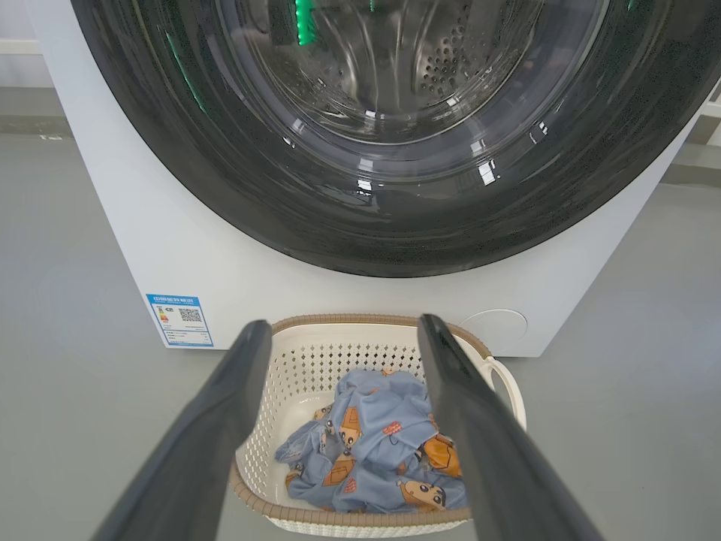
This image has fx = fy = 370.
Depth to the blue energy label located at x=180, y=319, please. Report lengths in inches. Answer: 18.6
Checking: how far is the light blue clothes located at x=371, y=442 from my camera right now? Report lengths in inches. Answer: 14.4
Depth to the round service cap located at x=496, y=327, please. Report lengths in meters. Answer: 0.512
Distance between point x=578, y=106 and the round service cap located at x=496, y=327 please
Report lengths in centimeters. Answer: 30.4
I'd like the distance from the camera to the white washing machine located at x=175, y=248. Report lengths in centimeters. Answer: 39.3
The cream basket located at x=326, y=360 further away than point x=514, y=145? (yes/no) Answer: yes
